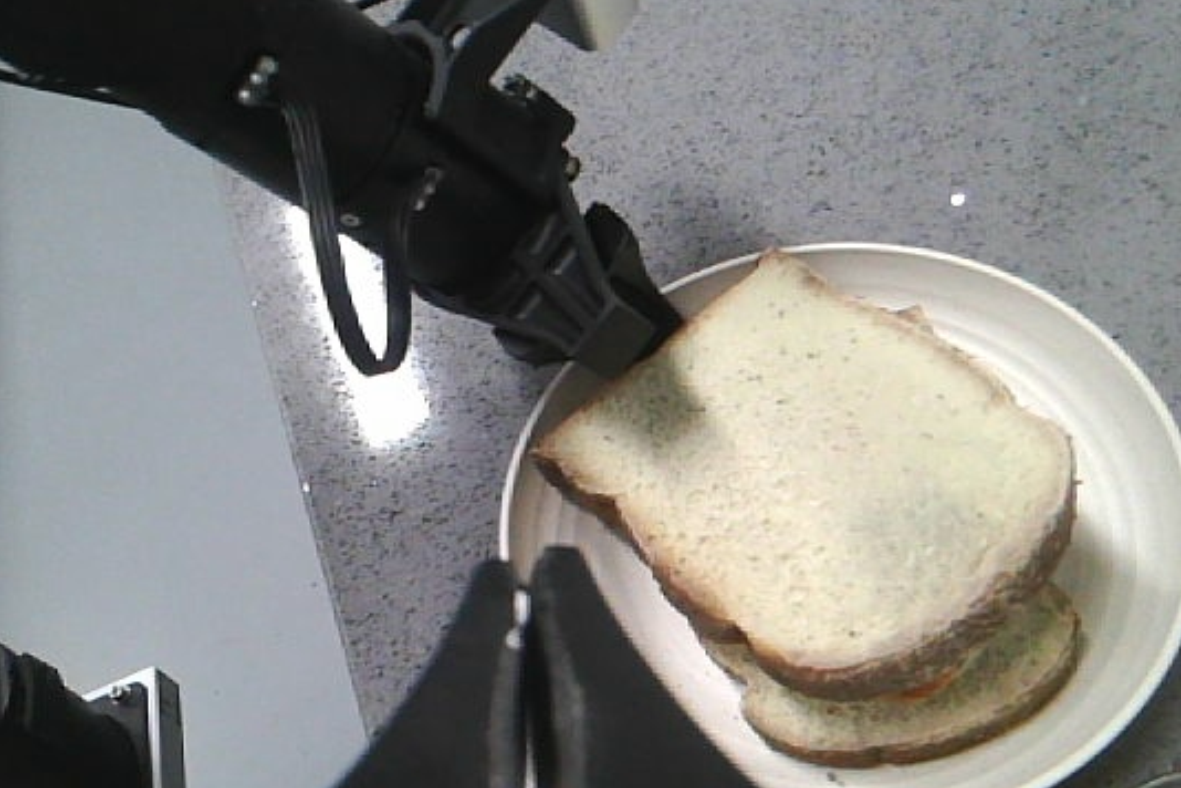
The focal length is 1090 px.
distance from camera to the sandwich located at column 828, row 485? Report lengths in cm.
~30.0 centimetres.
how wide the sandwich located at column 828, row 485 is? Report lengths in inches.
~5.7 inches.
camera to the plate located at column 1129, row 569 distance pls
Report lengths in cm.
~30.7 centimetres.
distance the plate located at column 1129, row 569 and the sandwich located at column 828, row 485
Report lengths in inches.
~3.5 inches.
